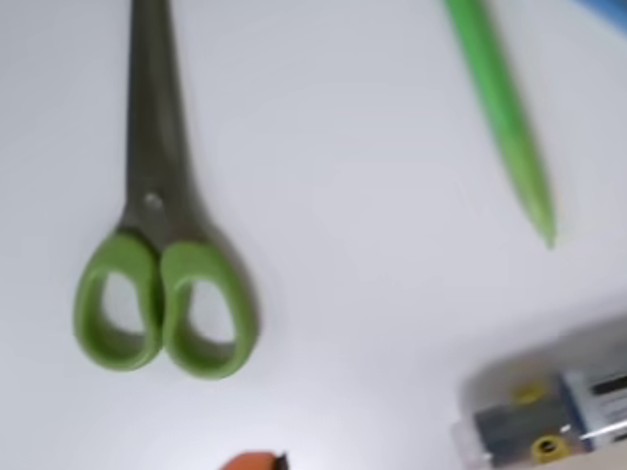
Looking at the point at (491, 271) and the point at (211, 456), what sits nearer the lens is the point at (491, 271).
The camera is separated from the point at (30, 101) by 7.0 inches.
The distance between the lens and the point at (534, 267) is 6.3 inches.
The segment joining the point at (211, 456) and the point at (412, 68) has a length of 5.1 inches.
